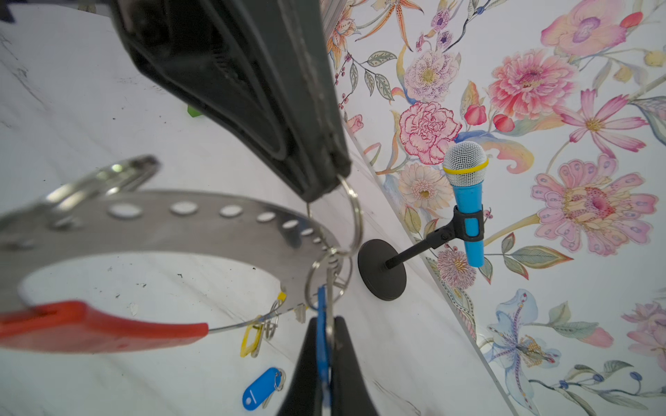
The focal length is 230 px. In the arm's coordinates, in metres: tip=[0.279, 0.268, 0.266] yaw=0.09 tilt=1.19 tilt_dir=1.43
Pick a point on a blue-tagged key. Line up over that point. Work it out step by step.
Blue-tagged key: at (322, 305)
Spot straight below the gripper: (211, 370)
Offset right in the picture ≈ -0.011 m (measured in the arm's xy plane; from this camera angle, the point appears right of the landing spot)
Offset up in the picture ≈ 0.003 m
Picture right, in the arm's axes = (cos(yaw), sin(yaw)) = (cos(0.09), sin(0.09)) = (0.996, 0.090)
Picture up, in the arm's axes = (-sin(yaw), cos(yaw)) = (-0.090, 0.996)
Move = offset right · picture right + offset up · picture up = -0.011 · (0.996, 0.090) + 0.003 · (-0.090, 0.996) = (-0.011, 0.002) m
New position = tip + move = (0.279, 0.268) + (-0.011, 0.002) = (0.268, 0.270) m
Distance to move = √((-0.011)² + 0.002²) = 0.011 m
Lined up to begin with (within 0.02 m)? 0.011 < 0.02, so yes
